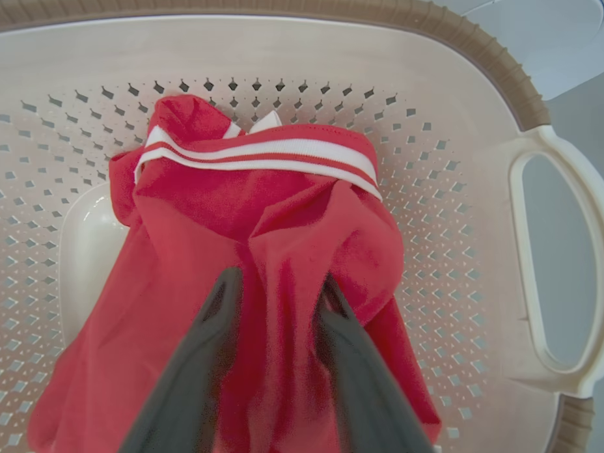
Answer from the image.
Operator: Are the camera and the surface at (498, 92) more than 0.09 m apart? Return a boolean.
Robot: True
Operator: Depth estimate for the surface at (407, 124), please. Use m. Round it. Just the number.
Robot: 0.16
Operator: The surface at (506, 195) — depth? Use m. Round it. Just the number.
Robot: 0.14
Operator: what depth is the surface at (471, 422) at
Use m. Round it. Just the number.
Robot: 0.16
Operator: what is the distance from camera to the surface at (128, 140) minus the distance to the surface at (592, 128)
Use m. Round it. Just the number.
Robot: -0.15
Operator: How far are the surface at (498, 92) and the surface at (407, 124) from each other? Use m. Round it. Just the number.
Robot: 0.04
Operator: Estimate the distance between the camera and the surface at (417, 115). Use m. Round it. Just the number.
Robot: 0.15
